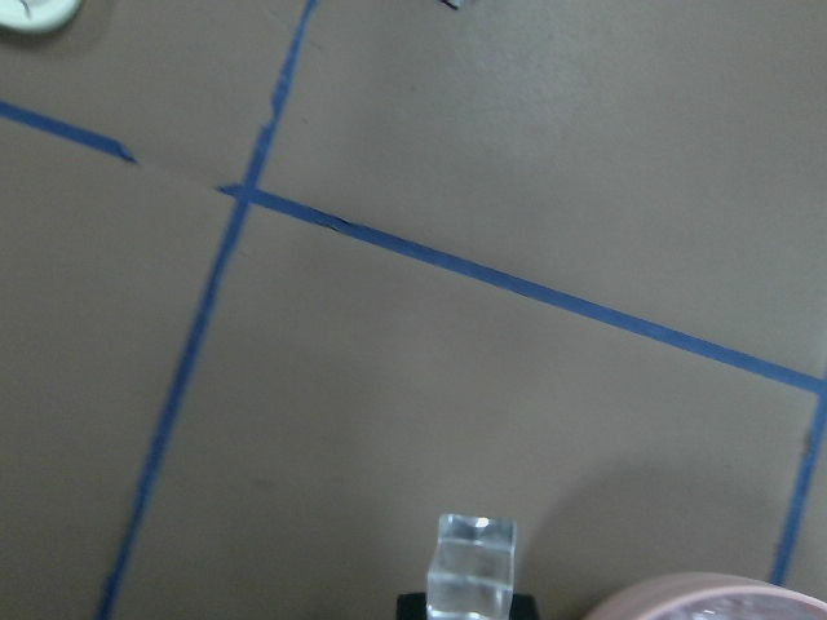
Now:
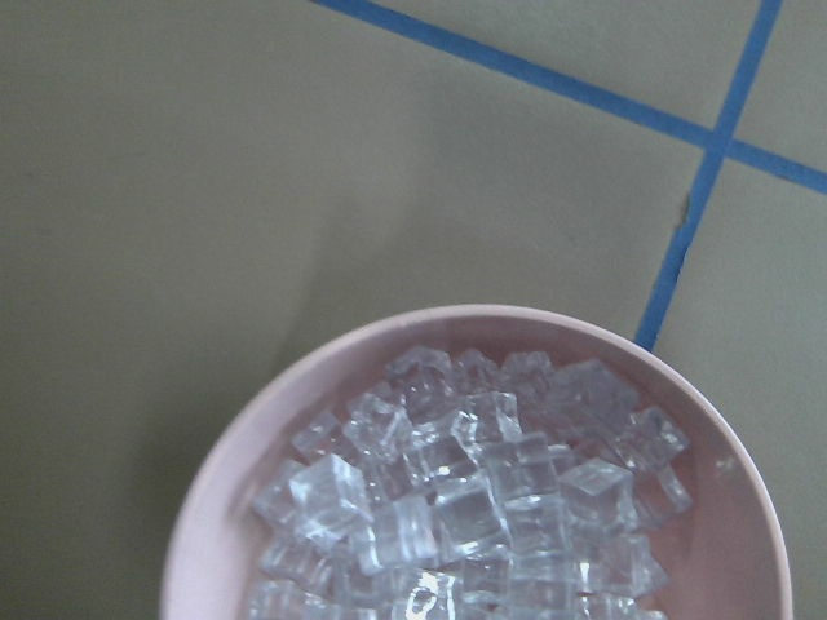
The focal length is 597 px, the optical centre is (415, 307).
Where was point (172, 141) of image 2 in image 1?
[427, 407]
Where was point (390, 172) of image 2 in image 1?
[591, 423]
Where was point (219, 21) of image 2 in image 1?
[458, 314]
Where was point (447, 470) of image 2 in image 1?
out of view
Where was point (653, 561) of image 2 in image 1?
out of view
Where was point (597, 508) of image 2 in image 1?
out of view
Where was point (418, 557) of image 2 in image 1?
out of view
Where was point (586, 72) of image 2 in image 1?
[729, 342]
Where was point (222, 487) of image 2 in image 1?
out of view
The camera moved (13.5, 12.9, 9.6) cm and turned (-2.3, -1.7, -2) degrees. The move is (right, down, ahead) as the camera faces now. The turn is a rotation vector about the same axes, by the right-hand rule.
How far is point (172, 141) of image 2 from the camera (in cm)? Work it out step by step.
Match in image 1: (427, 407)
Lens distortion: small
With the camera's turn undone = (427, 407) rotated by (2.3, 1.7, 2) degrees = (442, 383)
Disparity in x = 442 - 172 = 270 px
Pixels from centre = 442 - 415 = 27 px
Depth = (focal length * move right - pixels from centre * move ahead) / disparity = (597 * 13.5 - 27 * 9.6) / 270 = (8059.5 - 259.2) / 270 = 7800.3 / 270 = 28.9 cm
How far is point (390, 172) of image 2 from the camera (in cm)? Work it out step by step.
Match in image 1: (591, 423)
Lens distortion: small
With the camera's turn undone = (591, 423) rotated by (2.3, 1.7, 2) degrees = (605, 406)
Disparity in y = 406 - 172 = 234 px
Pixels from centre = 406 - 307 = 99 px
Depth = (focal length * move down - pixels from centre * move ahead) / disparity = (597 * 12.9 - 99 * 9.6) / 234 = (7701.3 - 950.4) / 234 = 6750.9 / 234 = 28.8 cm
